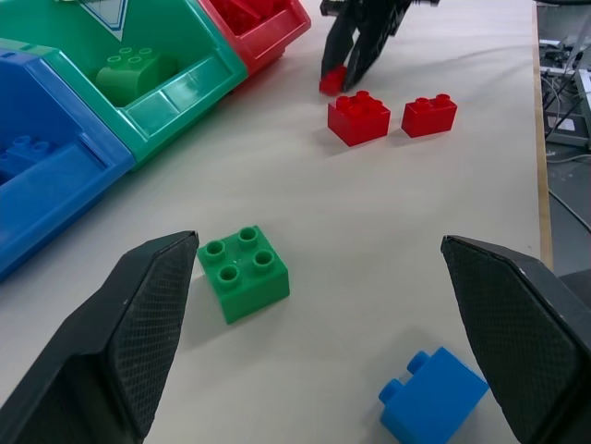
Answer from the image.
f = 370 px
**For this image, determine the depth of pixel column 76, row 79.
A. 41 cm
B. 28 cm
C. 13 cm
D. 19 cm**
D

**Distance of pixel column 155, row 55 from the lens?
A. 27 cm
B. 14 cm
C. 7 cm
D. 4 cm**
A

**So how far away from us is pixel column 543, row 168 in this picture?
A. 23 cm
B. 11 cm**
A

**What's the z-distance of pixel column 175, row 151 from the camera?
A. 26 cm
B. 52 cm
C. 102 cm
D. 200 cm**
A

